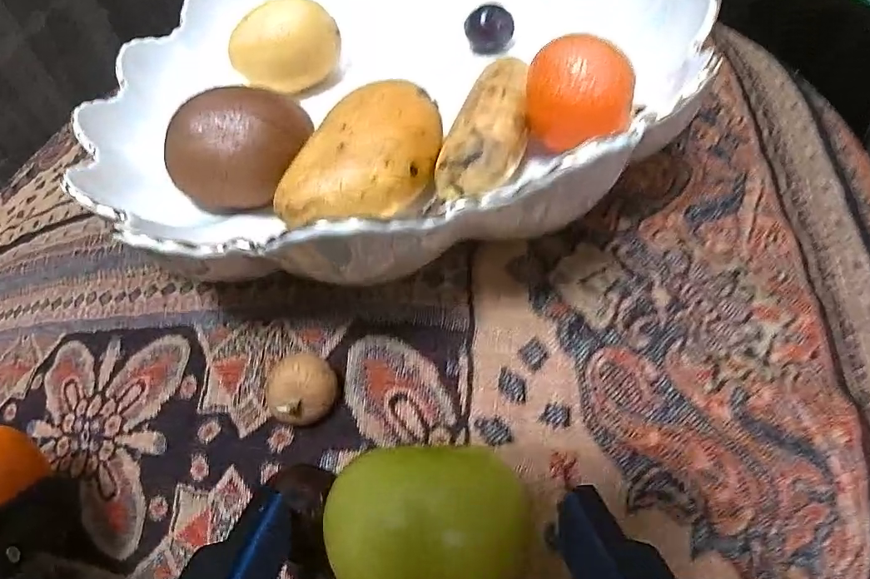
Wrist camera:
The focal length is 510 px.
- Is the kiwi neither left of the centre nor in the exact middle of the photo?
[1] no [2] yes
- [1] no
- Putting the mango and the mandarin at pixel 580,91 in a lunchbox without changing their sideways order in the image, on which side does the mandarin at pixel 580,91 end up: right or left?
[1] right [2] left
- [1] right
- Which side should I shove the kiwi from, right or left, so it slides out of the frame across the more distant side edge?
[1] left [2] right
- [1] left
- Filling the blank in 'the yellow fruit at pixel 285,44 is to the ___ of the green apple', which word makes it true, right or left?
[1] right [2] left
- [2] left
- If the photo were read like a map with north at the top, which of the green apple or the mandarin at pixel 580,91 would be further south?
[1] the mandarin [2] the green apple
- [2] the green apple
